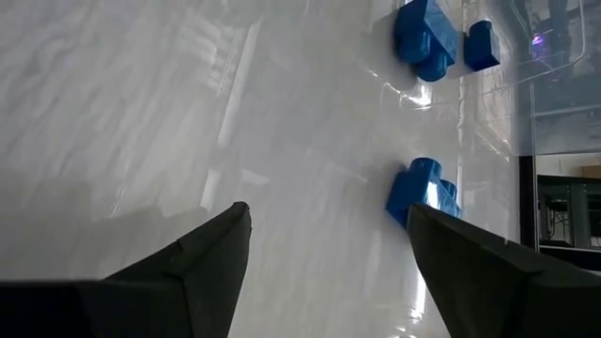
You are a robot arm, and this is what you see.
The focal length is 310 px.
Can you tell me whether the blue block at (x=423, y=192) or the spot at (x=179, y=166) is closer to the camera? The spot at (x=179, y=166).
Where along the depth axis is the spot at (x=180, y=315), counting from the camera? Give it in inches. 2.3 inches.
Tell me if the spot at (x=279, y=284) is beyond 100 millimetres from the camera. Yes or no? Yes.
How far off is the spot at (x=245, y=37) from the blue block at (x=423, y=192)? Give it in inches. 6.9 inches.
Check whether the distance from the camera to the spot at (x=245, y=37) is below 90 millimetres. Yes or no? No.
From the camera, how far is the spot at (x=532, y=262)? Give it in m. 0.063 metres.
